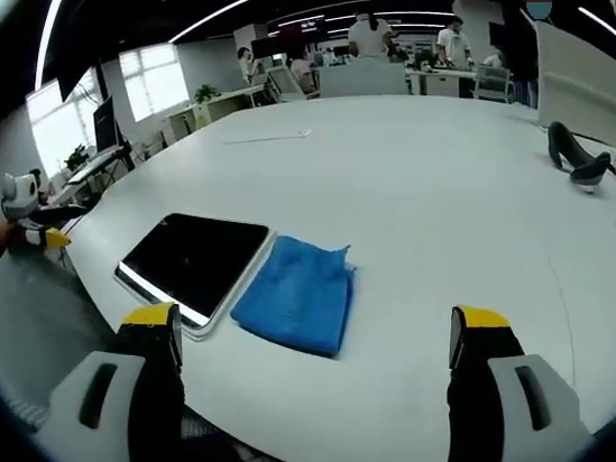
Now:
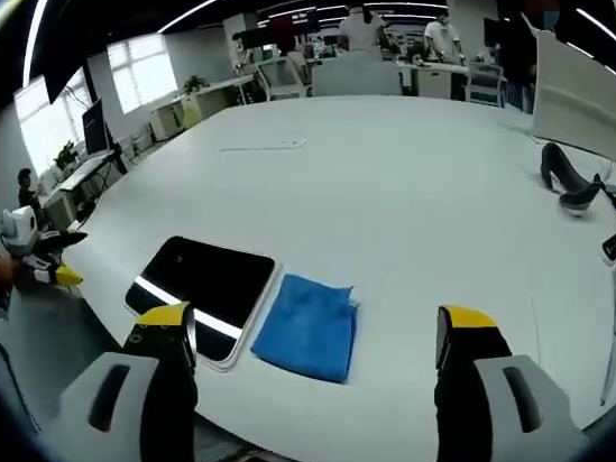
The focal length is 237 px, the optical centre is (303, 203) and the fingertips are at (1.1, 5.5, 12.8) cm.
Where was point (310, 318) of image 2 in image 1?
[300, 281]
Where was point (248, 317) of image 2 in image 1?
[233, 283]
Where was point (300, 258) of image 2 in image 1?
[297, 226]
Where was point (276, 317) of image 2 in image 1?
[262, 281]
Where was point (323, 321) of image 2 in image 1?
[315, 285]
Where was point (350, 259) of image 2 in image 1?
[348, 226]
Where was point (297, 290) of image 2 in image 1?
[288, 252]
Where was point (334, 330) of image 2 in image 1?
[327, 295]
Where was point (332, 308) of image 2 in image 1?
[325, 271]
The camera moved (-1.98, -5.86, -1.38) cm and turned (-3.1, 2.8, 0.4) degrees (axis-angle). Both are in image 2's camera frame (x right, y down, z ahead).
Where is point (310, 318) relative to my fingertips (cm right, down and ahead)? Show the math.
Same point in image 1: (300, 281)
Lens distortion: too large to triangulate
Depth: about 22.4 cm
Right of the camera: about 0.7 cm
Down from the camera: about 11.8 cm
Offset = (right, down, depth) - fingertips = (0.7, 11.8, 22.4) - (1.1, 5.5, 12.8) = (-0.4, 6.3, 9.6) cm
Between the fingers? no
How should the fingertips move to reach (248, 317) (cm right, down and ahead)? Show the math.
Same point in image 1: (233, 283)
Lens distortion: too large to triangulate
Depth: about 24.1 cm
Right of the camera: about -6.3 cm
Down from the camera: about 13.0 cm
Offset = (right, down, depth) - fingertips = (-6.3, 13.0, 24.1) - (1.1, 5.5, 12.8) = (-7.4, 7.5, 11.3) cm
Between the fingers? no
